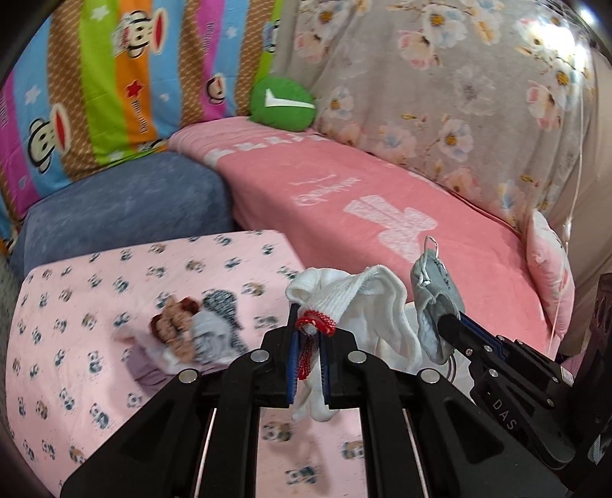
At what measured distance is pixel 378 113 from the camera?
0.89m

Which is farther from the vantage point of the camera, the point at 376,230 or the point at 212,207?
the point at 212,207

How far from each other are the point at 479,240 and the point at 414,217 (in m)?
0.26

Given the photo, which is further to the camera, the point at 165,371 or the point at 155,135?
the point at 155,135

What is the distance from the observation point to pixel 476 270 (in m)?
0.49

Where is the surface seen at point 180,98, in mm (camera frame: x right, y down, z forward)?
(-509, -592, 667)

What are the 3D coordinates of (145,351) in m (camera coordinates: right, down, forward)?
(-0.199, 0.119, 0.211)

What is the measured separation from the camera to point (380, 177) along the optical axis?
777mm

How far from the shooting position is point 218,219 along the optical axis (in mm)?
738

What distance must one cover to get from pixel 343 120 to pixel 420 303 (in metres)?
1.08

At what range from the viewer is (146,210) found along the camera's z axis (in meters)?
0.51

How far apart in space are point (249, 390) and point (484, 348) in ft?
0.45

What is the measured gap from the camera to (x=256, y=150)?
2.423 feet

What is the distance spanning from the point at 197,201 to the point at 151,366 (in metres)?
0.54

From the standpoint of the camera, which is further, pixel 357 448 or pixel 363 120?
pixel 363 120

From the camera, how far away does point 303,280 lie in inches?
5.28

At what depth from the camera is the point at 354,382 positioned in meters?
0.07

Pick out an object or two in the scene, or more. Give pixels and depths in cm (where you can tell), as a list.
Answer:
- green cushion [282, 100]: 98.2 cm
- floral throw [439, 95]: 67.9 cm
- panda-print sheet [95, 306]
